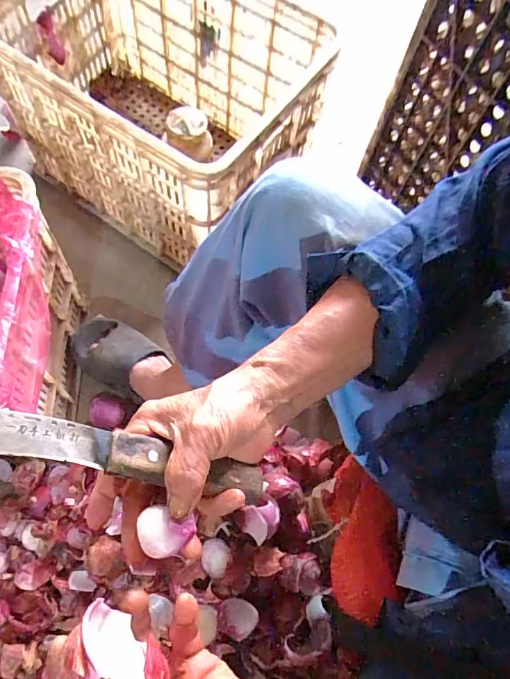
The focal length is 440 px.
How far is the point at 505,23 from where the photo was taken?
489mm

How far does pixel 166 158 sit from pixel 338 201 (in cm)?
34.0

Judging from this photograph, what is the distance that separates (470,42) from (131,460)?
0.545 m

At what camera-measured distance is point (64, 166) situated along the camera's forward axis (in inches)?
35.19

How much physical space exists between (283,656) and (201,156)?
781 mm

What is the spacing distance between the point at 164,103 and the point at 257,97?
26.2 centimetres

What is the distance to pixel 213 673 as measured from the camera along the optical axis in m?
0.238

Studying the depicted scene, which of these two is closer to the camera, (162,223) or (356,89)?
(162,223)

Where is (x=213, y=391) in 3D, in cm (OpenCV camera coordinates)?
(-2.9, 3.7, 29.1)

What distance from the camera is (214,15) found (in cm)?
87.4

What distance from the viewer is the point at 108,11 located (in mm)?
971

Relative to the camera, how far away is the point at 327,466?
2.287ft

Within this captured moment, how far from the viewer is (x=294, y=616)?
56.3 centimetres

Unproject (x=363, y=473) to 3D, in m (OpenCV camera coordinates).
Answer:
(0.110, 0.144, 0.455)

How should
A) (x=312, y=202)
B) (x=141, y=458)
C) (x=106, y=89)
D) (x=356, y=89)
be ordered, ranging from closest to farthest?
(x=141, y=458) < (x=312, y=202) < (x=356, y=89) < (x=106, y=89)

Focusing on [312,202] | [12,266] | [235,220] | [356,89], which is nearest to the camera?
[312,202]

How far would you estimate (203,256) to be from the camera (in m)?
0.531

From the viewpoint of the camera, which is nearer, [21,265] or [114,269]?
[21,265]

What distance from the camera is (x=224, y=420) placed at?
0.277 meters

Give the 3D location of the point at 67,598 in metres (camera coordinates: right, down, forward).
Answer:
(-0.286, 0.395, 0.579)

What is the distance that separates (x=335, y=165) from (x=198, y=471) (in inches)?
39.85

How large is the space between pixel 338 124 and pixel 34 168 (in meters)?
0.639

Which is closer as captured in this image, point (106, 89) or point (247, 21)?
point (247, 21)
